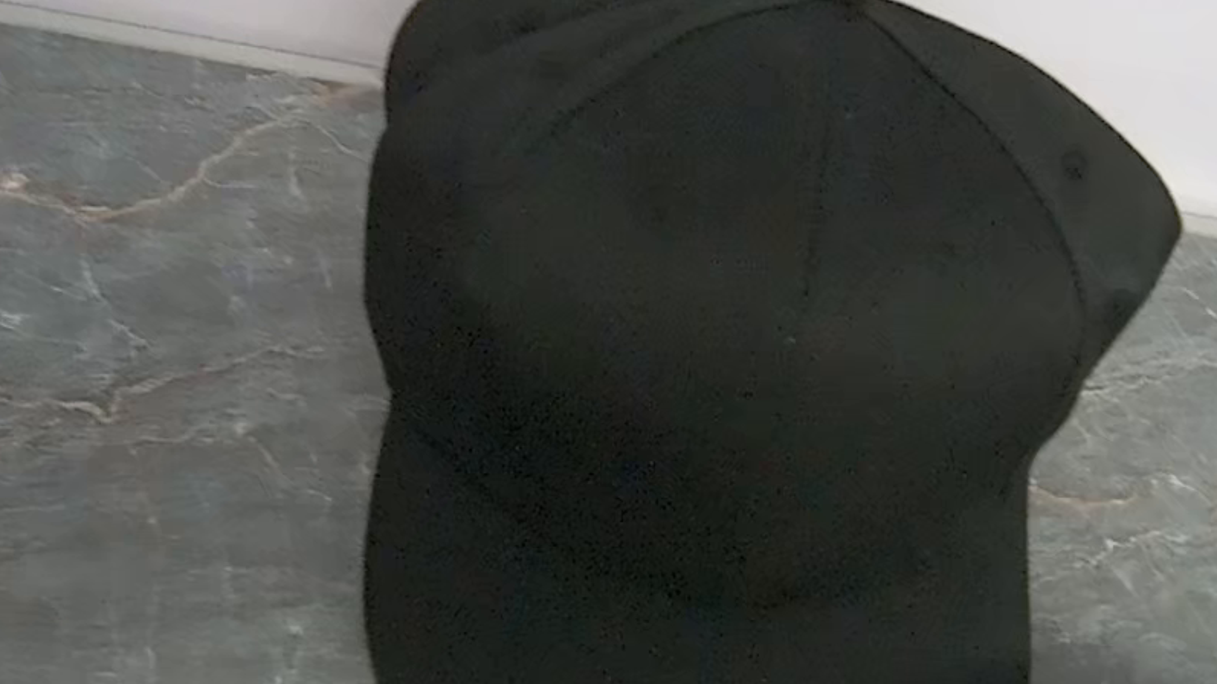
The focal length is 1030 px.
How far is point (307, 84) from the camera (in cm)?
35.2
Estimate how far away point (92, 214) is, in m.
0.313
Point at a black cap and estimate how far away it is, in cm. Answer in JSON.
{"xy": [764, 252], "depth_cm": 21.9}
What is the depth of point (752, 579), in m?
0.257
